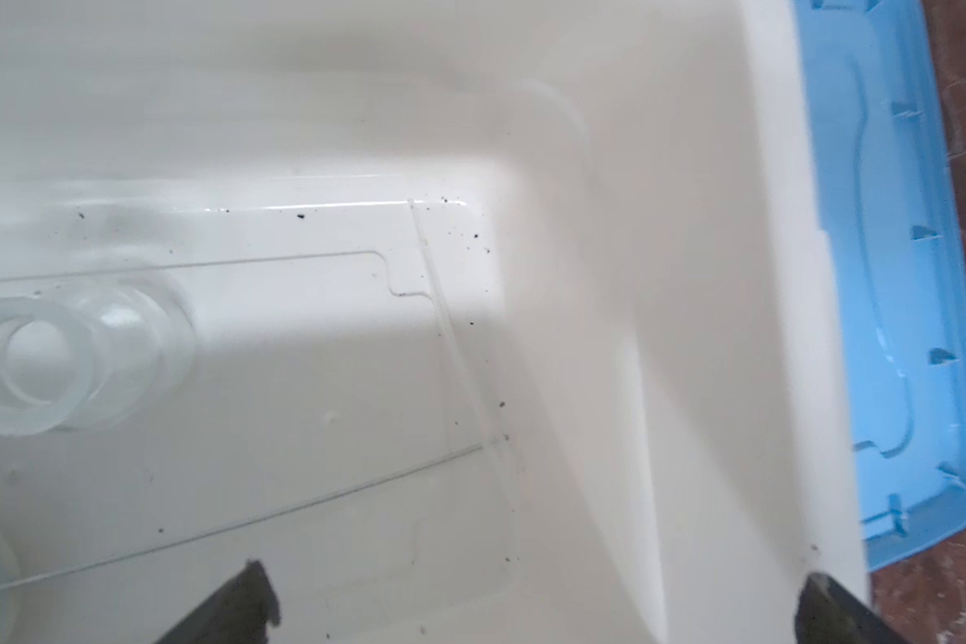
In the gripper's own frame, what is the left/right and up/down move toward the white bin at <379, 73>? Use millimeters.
Shift 40 mm to the left and 71 mm up.
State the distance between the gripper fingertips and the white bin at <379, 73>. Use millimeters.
131 mm in a straight line.
